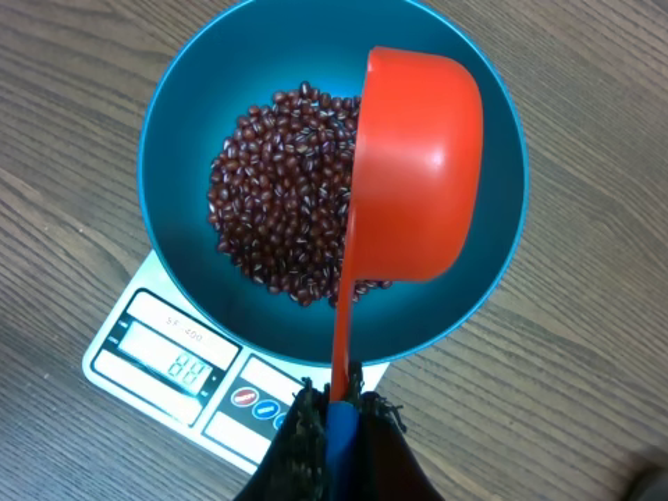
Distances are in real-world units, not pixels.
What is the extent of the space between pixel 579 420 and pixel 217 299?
259 mm

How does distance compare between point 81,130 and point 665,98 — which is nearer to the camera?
point 81,130

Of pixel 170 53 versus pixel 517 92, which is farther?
pixel 517 92

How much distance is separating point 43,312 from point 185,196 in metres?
0.13

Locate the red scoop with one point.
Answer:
[419, 169]

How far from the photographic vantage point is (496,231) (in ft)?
0.69

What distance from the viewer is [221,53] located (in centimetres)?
20.4

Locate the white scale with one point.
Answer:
[148, 366]

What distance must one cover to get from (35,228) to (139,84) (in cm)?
10.8

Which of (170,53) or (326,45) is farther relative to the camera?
(170,53)

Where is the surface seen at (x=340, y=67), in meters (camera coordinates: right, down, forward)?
(0.004, -0.098, 0.240)

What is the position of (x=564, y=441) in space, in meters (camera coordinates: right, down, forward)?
(0.157, 0.130, 0.299)

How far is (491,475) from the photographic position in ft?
0.96

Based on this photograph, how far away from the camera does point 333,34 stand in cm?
22.0

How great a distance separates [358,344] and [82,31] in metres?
0.26

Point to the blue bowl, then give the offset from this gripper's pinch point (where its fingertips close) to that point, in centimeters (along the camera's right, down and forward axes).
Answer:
(181,132), offset (-7.3, -8.8, 11.3)

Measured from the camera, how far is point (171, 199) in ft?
0.67

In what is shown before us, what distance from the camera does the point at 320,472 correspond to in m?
0.06

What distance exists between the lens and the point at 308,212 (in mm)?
241

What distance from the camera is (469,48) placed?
0.20 meters
